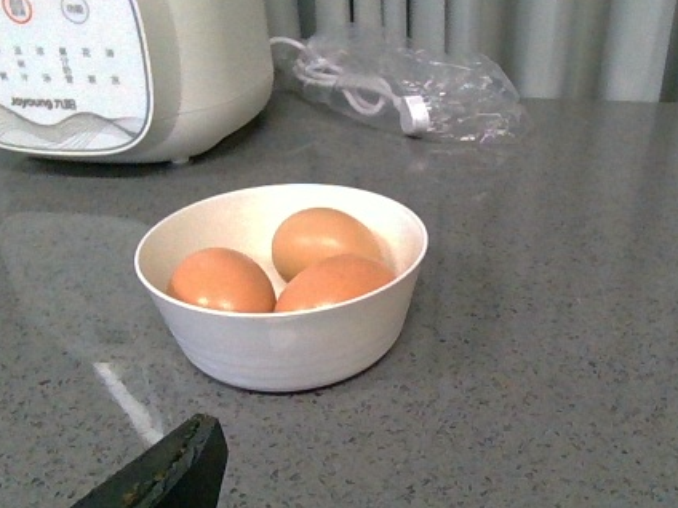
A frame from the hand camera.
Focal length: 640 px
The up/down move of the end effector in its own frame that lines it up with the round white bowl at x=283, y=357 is 3 in down.
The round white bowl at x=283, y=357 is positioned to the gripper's left.
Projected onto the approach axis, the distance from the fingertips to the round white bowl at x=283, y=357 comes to 4 in.
